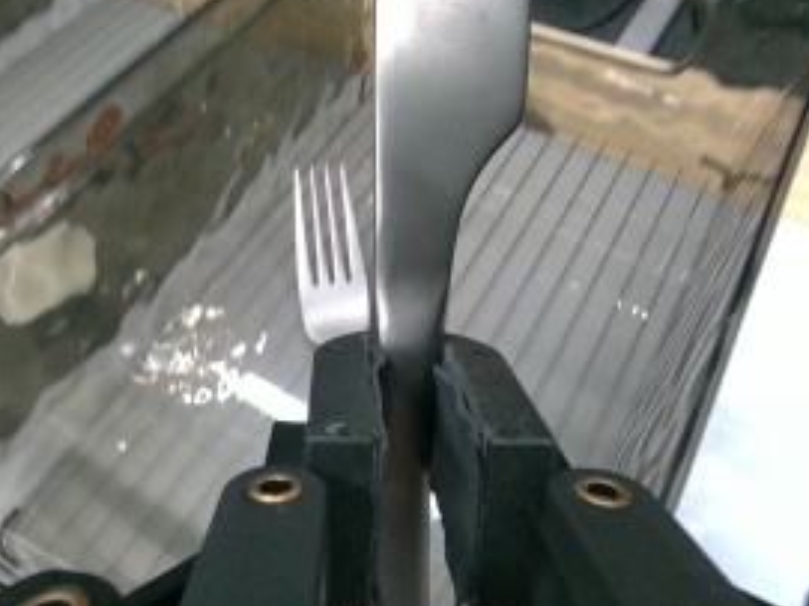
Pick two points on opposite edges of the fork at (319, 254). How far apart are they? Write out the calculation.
True size ≈ 2.3 cm
Edges: (295, 257), (358, 251)
Size in the image = √((358 - 295)² + (257 - 251)²) = 63 px
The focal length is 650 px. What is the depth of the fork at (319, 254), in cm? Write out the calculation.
Depth = focal length × true size / size in the image = 650 × 2.3 / 63 = 23.7 cm
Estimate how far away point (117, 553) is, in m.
0.190
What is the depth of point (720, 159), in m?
0.244
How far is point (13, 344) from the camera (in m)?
0.188
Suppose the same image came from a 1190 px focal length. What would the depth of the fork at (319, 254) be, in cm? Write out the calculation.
Depth = focal length × true size / size in the image = 1190 × 2.3 / 63 = 43.4 cm
